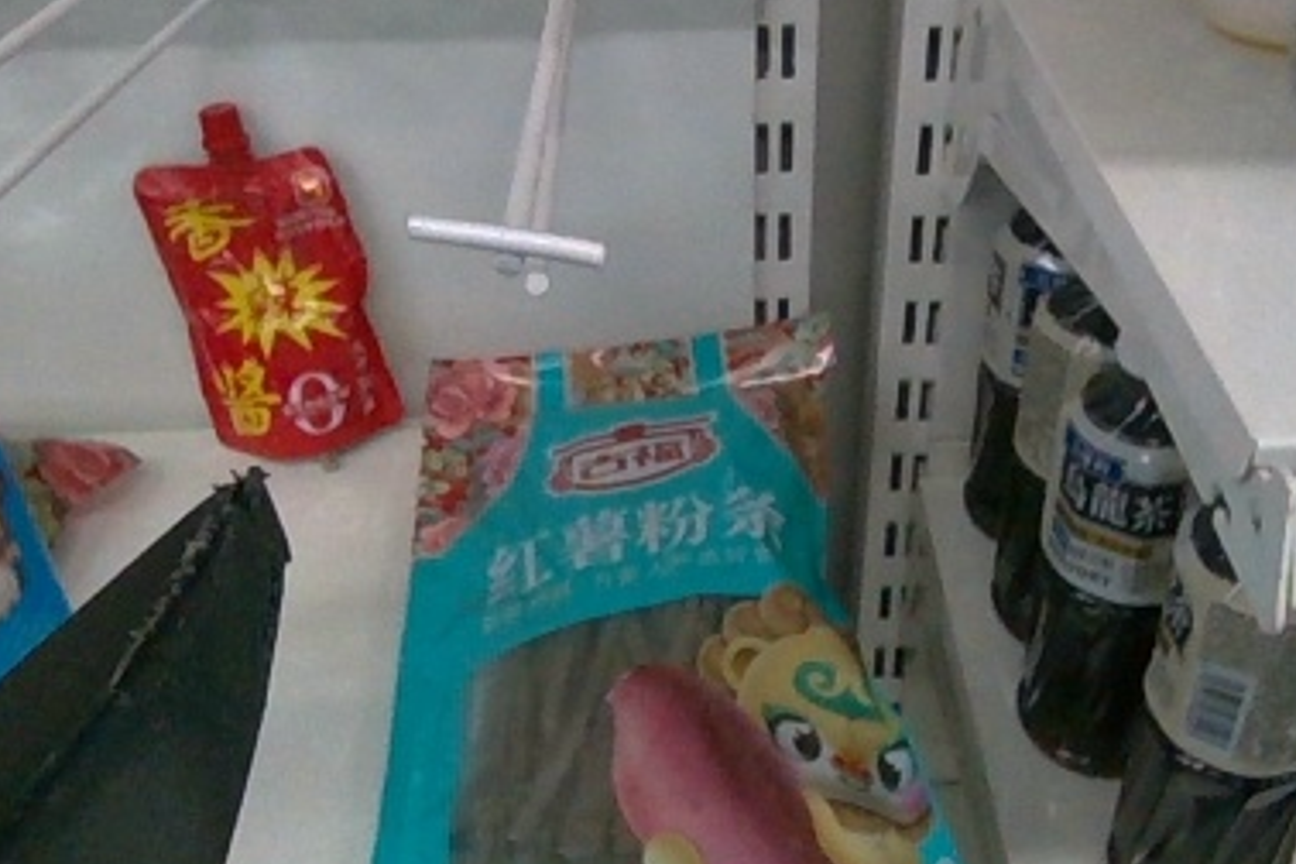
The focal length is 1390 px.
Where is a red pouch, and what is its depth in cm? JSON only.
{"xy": [272, 286], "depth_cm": 63.6}
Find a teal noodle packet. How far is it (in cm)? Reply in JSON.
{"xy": [684, 708], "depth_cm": 47.6}
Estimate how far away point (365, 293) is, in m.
0.66
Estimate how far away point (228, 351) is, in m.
0.64
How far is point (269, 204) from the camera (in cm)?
61.9
